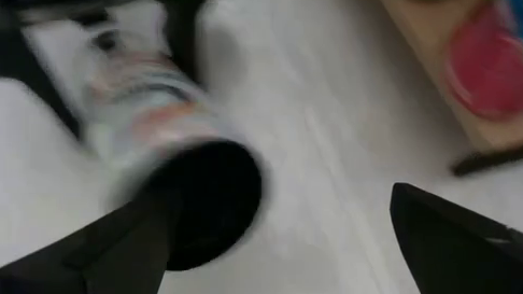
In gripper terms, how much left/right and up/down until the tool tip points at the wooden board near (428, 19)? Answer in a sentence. For a straight-on approach to the wooden board, shift the end effector 100 millimetres right and 53 millimetres up.
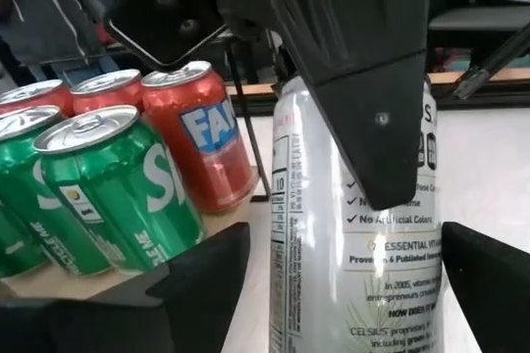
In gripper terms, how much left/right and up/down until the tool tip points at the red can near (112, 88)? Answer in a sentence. For a straight-on approach to the red can near (112, 88), shift the end effector 167 millimetres left and 38 millimetres up.
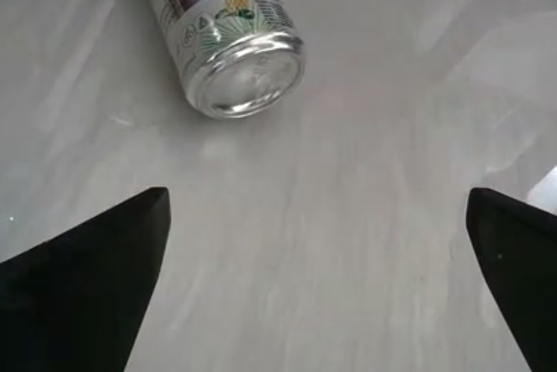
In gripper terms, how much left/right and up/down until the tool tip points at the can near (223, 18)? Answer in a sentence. For a straight-on approach to the can near (223, 18), shift the end effector 31 millimetres left and 35 millimetres up.
